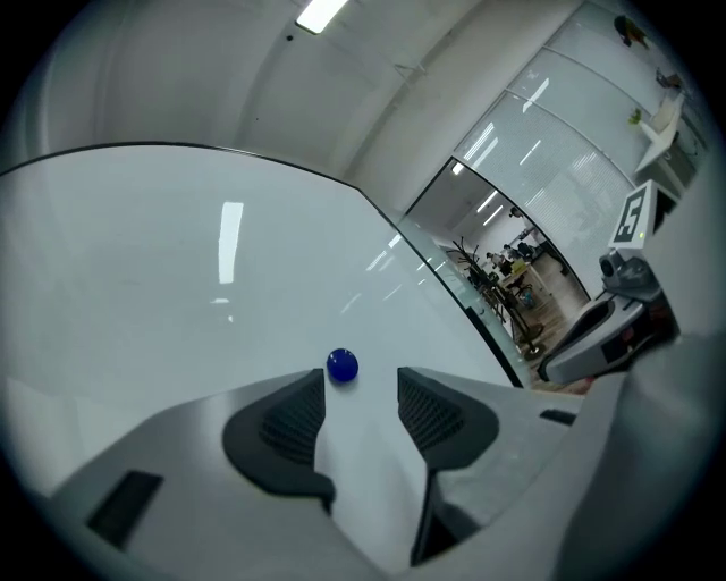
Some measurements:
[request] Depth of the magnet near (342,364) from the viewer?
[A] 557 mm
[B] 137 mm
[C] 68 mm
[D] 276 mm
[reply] [B] 137 mm
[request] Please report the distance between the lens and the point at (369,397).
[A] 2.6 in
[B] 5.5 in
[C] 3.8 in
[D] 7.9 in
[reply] [B] 5.5 in
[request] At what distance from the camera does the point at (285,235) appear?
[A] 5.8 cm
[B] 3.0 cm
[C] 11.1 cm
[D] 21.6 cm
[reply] [D] 21.6 cm
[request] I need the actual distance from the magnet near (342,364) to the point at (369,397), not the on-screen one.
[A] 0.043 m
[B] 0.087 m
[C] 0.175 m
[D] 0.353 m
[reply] [A] 0.043 m
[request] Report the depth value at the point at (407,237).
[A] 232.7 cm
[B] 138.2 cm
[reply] [B] 138.2 cm
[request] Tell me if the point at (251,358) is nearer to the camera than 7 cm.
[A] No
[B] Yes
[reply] [A] No
